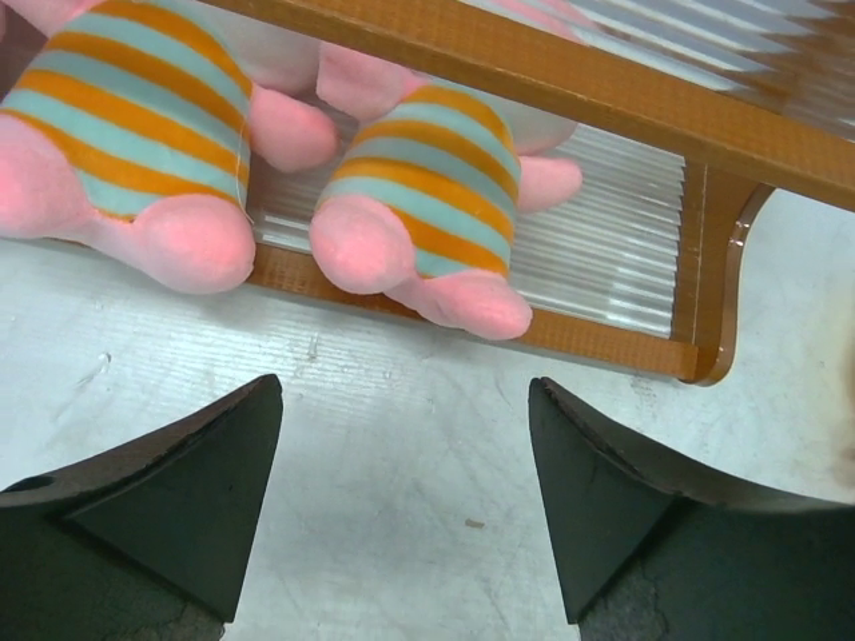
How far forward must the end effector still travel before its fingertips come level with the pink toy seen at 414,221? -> Roughly 72 mm.
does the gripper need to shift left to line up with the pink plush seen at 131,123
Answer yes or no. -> Yes.
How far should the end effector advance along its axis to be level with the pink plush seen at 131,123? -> I'd say 80 mm.
